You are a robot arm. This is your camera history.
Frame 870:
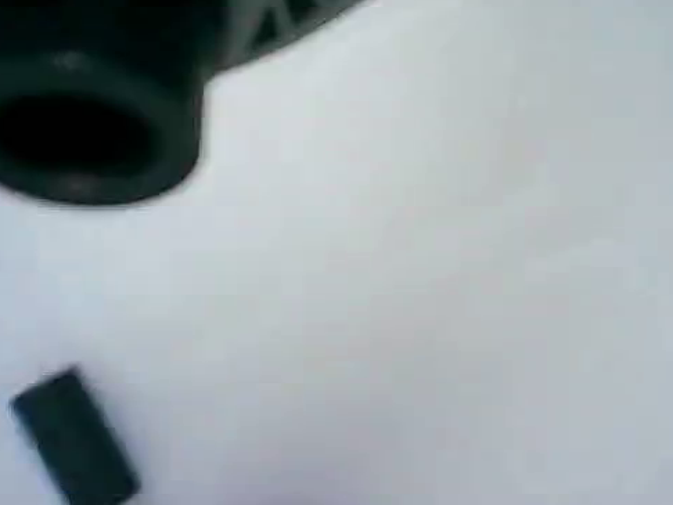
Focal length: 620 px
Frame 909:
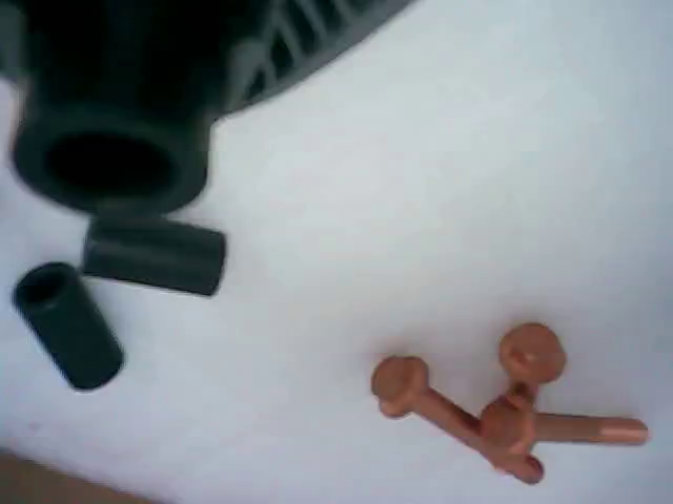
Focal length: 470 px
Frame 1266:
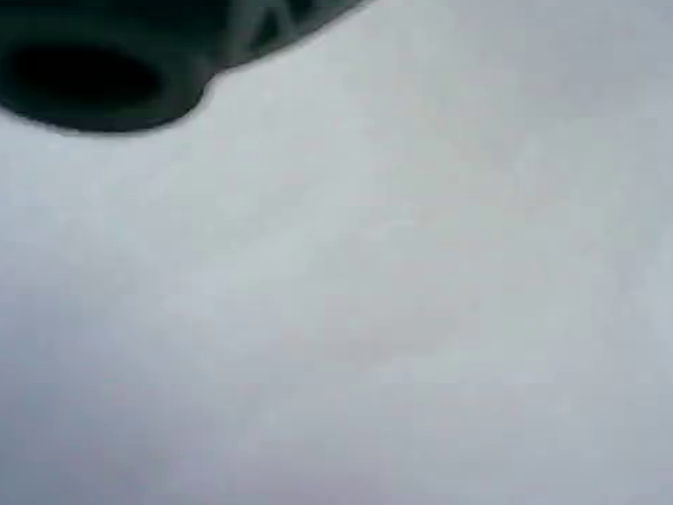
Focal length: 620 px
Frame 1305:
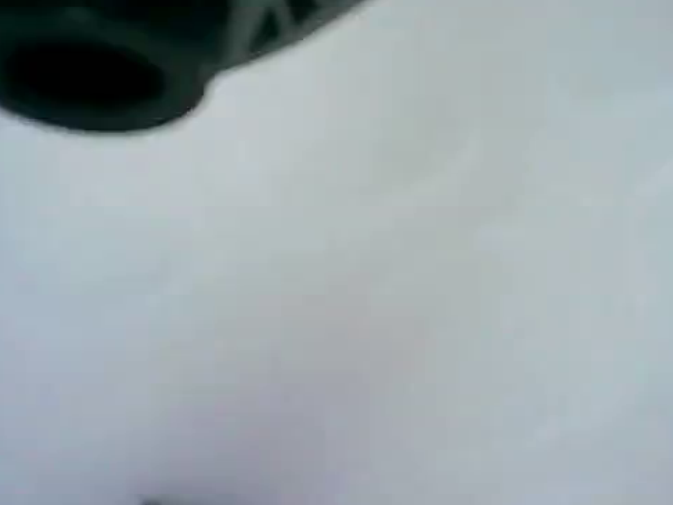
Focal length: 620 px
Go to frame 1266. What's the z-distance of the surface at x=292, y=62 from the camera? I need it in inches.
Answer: 6.2 inches from the camera.
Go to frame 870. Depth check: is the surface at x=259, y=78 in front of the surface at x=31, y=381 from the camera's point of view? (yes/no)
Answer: no
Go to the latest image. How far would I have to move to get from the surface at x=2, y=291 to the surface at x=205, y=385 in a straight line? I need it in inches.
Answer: ~4.1 inches
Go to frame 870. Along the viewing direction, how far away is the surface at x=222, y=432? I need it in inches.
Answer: Close to 12.1 inches.
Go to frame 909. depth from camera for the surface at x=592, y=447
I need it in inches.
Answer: That's 7.6 inches.
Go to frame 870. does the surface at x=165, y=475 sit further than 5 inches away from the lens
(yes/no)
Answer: yes
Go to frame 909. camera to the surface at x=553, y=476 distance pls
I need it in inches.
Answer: Roughly 7.5 inches from the viewpoint.
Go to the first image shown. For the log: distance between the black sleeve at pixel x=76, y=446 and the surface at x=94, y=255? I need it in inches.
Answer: It's about 3.5 inches.
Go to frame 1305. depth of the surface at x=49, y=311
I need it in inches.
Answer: Its depth is about 12.2 inches.
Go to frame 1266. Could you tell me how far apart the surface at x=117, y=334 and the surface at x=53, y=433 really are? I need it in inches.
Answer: About 1.8 inches, straight-line.
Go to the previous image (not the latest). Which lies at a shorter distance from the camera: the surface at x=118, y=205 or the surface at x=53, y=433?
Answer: Looks like the surface at x=118, y=205.
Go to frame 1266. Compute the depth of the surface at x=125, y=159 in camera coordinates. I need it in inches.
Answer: That's 6.8 inches.
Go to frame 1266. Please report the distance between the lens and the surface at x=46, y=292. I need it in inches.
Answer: The depth is 7.4 inches.
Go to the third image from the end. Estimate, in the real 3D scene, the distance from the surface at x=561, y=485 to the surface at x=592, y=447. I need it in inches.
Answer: About 0.8 inches, straight-line.
